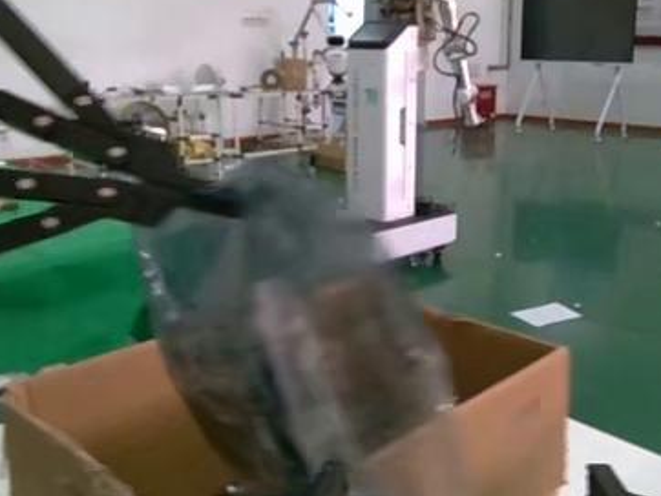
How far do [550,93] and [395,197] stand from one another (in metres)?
5.56

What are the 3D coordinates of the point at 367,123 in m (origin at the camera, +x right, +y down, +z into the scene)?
(0.178, -0.584, 3.329)

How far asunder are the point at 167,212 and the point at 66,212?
0.117ft

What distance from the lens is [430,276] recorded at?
3.46 meters

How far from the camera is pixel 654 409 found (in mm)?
2142

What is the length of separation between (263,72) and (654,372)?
5.58m

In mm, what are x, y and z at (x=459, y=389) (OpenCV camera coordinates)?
(109, 119, 599)

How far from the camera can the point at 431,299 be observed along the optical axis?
3150 millimetres

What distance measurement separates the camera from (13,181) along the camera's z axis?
0.896ft

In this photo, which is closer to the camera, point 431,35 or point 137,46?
point 431,35

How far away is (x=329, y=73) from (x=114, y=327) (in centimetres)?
581.1

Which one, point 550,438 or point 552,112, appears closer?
point 550,438

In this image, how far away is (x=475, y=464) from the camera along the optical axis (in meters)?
0.46

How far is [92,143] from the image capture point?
284 millimetres

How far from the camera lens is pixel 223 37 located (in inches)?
272.59

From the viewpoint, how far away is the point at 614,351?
8.421 feet

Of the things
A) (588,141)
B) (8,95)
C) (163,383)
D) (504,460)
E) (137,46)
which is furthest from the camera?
(588,141)

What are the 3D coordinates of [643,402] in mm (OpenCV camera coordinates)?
(998, 496, 2196)

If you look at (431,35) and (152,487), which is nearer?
(152,487)

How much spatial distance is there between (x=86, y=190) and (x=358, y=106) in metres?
3.15

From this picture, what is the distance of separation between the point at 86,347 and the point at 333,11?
254.70 inches

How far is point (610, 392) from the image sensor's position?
2259 millimetres

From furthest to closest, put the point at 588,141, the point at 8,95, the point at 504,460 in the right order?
the point at 588,141 → the point at 504,460 → the point at 8,95
